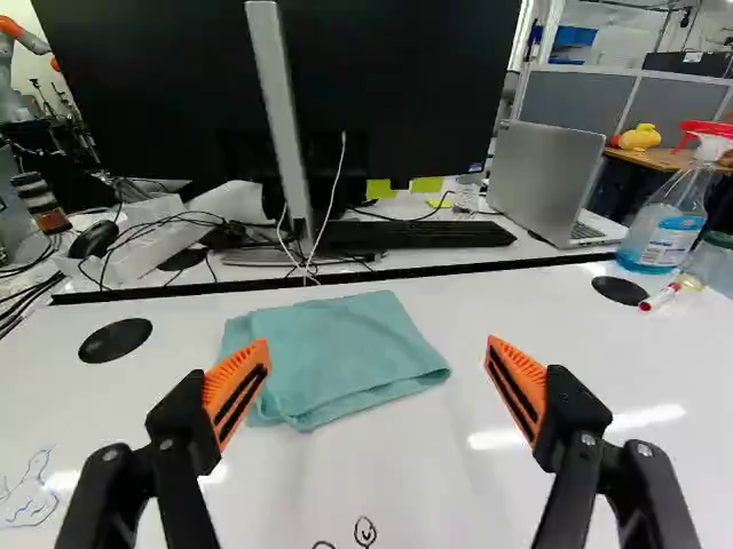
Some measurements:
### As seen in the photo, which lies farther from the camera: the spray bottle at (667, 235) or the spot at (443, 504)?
The spray bottle at (667, 235) is the more distant one.

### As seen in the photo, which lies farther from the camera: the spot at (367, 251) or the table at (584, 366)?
The spot at (367, 251) is the more distant one.

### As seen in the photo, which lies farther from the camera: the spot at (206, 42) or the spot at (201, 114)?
The spot at (201, 114) is the more distant one.

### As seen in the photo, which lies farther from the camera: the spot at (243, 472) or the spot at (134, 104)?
The spot at (134, 104) is the more distant one.

